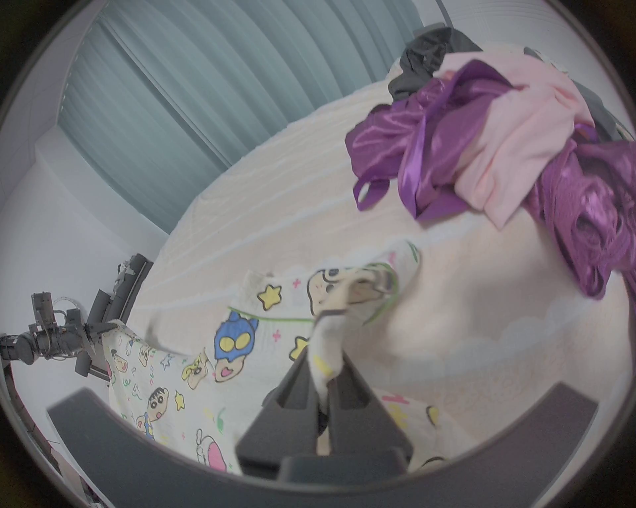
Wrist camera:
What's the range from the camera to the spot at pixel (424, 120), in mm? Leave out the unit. 76
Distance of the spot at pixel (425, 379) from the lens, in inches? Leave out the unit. 2.5
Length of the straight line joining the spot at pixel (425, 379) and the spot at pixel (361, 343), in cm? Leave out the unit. 3.9
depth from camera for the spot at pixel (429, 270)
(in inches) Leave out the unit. 3.6
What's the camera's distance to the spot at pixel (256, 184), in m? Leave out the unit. 0.365
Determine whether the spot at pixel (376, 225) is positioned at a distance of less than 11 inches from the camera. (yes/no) yes
